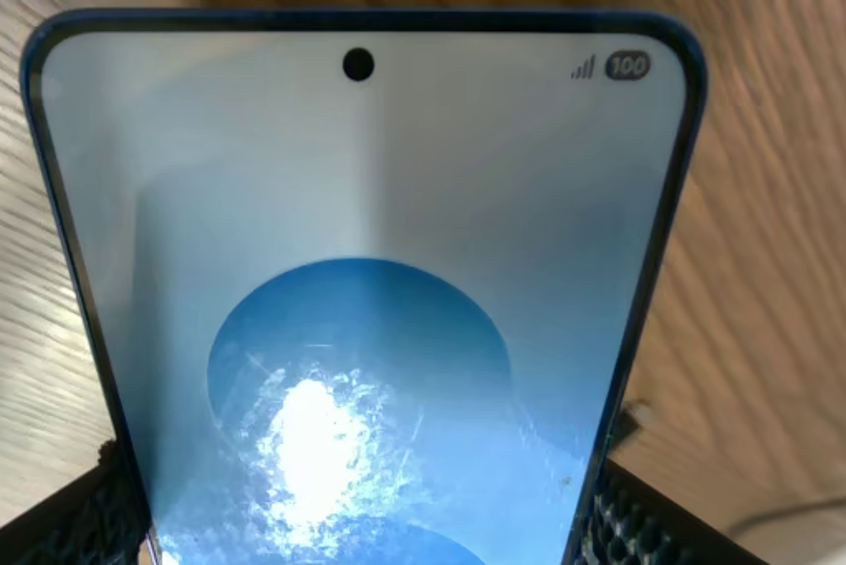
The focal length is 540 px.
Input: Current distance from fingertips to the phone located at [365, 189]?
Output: 5.6 centimetres
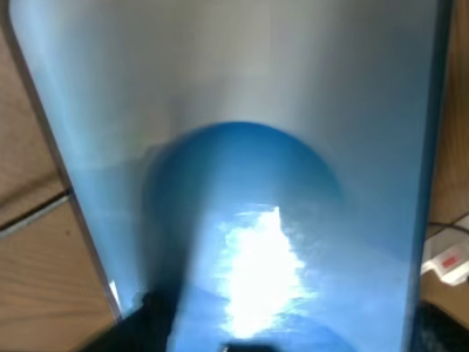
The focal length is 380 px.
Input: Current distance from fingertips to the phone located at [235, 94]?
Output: 5.7 centimetres
